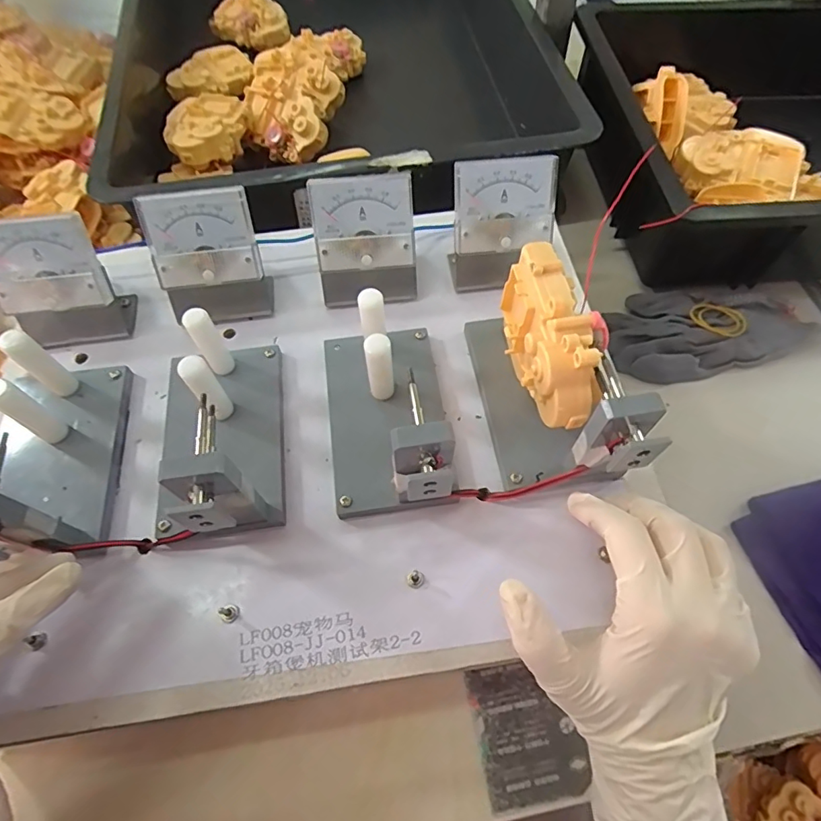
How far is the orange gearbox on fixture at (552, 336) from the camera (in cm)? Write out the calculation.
Edges: (529, 243), (572, 429)
Physical size: about 10.2 cm
Size in pixels = sqrt((572 - 529)^2 + (429 - 243)^2) = 191 px
Focal length: about 510 px
Distance = focal length * physical size / size in pixels = 510 * 10.2 / 191 = 27.2 cm
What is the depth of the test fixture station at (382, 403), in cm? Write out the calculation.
Edges: (373, 289), (392, 512)
Physical size: about 12.1 cm
Size in pixels = sqrt((392 - 373)^2 + (512 - 289)^2) = 224 px
Distance = focal length * physical size / size in pixels = 510 * 12.1 / 224 = 27.5 cm
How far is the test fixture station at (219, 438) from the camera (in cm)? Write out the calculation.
Edges: (201, 309), (199, 533)
Physical size: about 11.7 cm
Size in pixels = sqrt((201 - 199)^2 + (533 - 309)^2) = 224 px
Distance = focal length * physical size / size in pixels = 510 * 11.7 / 224 = 26.6 cm
